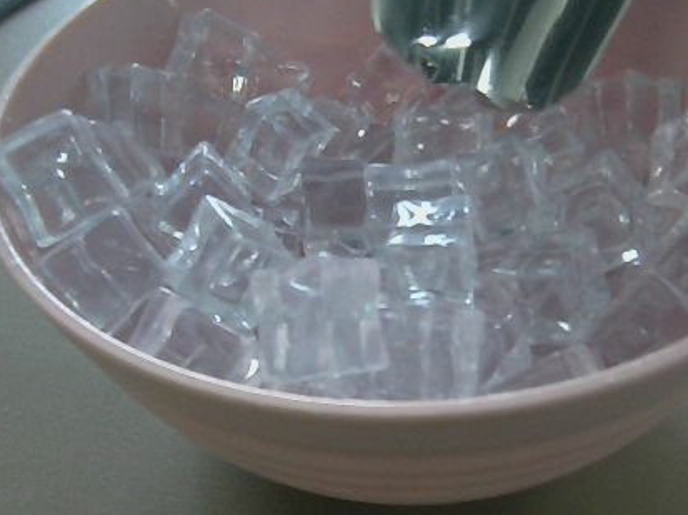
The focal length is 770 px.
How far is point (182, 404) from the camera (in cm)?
13.7
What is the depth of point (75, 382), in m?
0.255
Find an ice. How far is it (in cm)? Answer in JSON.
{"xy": [105, 265], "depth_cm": 18.1}
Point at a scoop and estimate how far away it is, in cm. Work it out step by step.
Position in the image: (508, 12)
Edges: (373, 18), (618, 18)
Span in pixels = 618 - 373 = 245 px
Actual span ~ 6.1 cm
Depth = focal length * actual span / span in pixels = 770 * 6.1 / 245 = 19.2 cm
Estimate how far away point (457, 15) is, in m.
0.192
